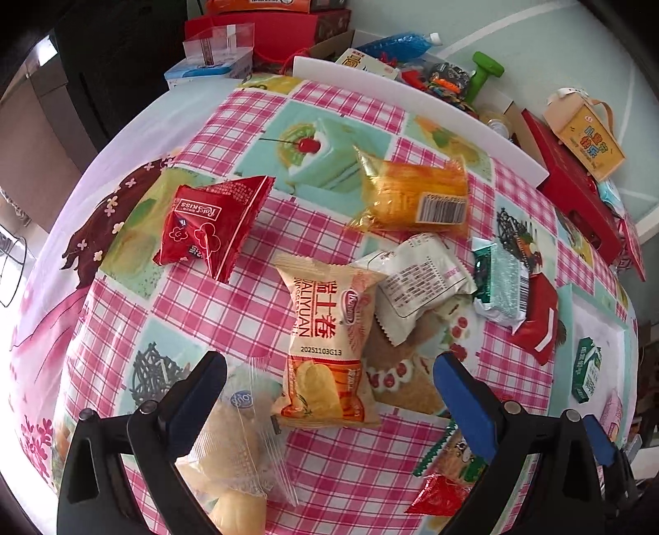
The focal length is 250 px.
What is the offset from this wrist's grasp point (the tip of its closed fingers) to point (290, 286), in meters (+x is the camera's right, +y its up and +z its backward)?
(-0.021, 0.033, -0.010)

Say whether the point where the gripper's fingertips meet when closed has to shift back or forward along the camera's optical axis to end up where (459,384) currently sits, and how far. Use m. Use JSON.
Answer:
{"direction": "back", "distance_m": 0.047}

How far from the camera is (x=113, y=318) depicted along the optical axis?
0.141m

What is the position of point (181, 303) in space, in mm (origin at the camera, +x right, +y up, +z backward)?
(-102, -15, -155)

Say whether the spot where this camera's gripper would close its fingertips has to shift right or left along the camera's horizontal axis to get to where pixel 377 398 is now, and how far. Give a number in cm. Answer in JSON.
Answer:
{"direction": "right", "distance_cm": 3.3}

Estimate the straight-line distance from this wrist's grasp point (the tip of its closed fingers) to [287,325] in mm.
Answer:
41

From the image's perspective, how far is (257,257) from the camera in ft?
0.566

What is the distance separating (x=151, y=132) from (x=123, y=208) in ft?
0.364

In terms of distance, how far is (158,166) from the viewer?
18.6 centimetres

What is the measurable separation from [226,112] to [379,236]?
0.668 feet

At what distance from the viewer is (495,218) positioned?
220 mm

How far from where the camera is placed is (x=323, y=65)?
246 mm

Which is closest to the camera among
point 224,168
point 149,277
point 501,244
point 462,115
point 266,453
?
point 266,453

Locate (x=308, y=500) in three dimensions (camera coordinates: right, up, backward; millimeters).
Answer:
(-13, -145, -122)

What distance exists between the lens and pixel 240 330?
0.155 meters

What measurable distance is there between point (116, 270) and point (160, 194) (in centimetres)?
7.6

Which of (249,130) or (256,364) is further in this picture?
(249,130)

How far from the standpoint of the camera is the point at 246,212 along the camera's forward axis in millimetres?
141

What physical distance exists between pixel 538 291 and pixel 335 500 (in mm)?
246

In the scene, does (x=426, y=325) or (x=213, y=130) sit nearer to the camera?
(x=426, y=325)

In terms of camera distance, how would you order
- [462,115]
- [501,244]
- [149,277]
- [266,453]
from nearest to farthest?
[266,453]
[149,277]
[501,244]
[462,115]

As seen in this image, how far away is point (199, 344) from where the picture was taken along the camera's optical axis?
14.8 centimetres

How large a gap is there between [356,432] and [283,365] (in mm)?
65

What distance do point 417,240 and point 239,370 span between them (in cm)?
15.3

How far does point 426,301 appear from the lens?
160mm

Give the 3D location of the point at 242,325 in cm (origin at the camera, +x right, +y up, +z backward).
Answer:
(-5.6, -2.8, -15.6)

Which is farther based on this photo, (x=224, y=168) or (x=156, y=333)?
(x=224, y=168)
